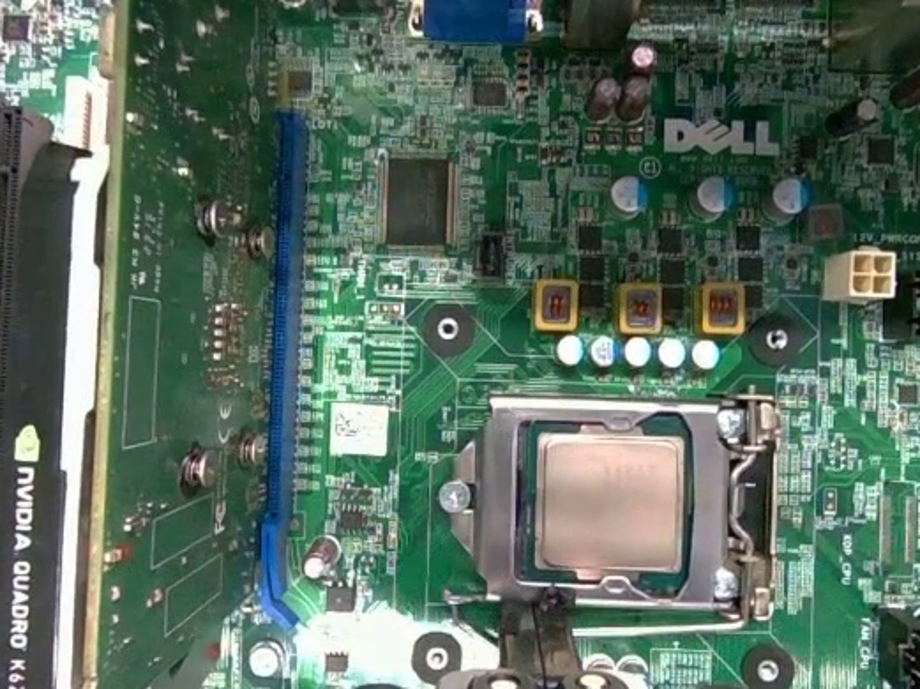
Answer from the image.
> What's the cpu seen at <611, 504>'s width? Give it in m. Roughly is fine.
About 0.03 m, judging by the image.
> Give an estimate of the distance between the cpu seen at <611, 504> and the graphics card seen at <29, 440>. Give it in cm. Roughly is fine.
Somewhere around 11 cm.
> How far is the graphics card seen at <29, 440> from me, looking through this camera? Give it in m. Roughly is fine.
That's 0.09 m.
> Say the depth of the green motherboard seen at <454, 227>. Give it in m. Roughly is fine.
Maybe 0.16 m.
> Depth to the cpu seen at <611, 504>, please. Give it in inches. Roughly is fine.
About 6 in from the camera.
